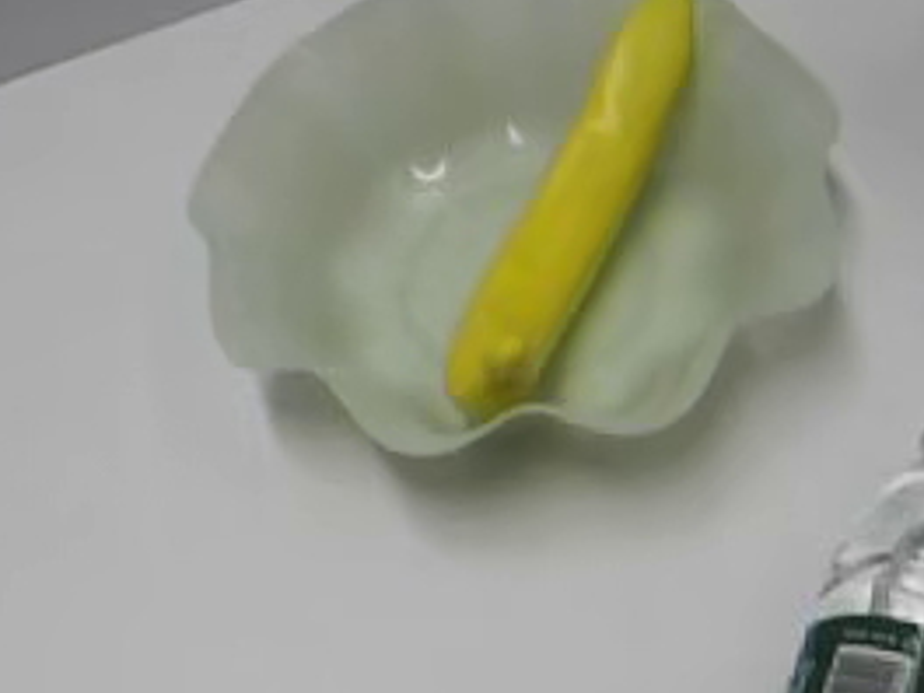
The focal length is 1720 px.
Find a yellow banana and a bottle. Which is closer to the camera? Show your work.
Yellow banana: pixel (544, 267), depth: about 56.5 cm
Bottle: pixel (911, 663), depth: about 45.4 cm
Depths: 45.4 < 56.5
Closer: bottle
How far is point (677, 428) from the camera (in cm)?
57.0
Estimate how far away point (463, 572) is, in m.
0.553
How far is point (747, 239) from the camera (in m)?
0.573
